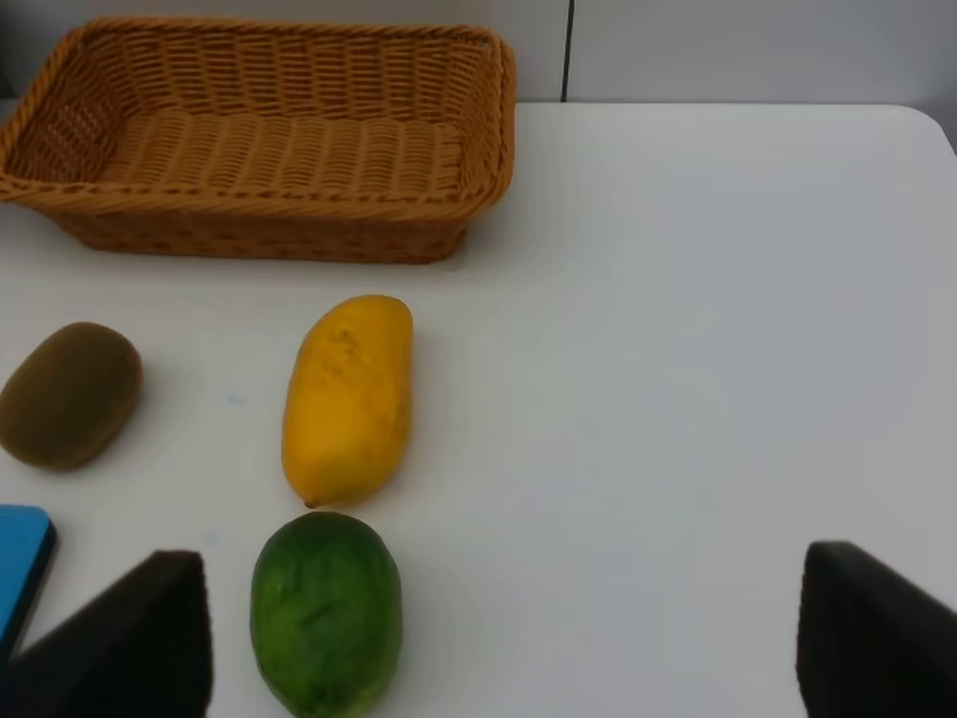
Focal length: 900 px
is the mango seen at (347, 395) thinner than 9 centimeters across
(yes/no)
yes
Give me the depth of the mango seen at (347, 395).
40.7 centimeters
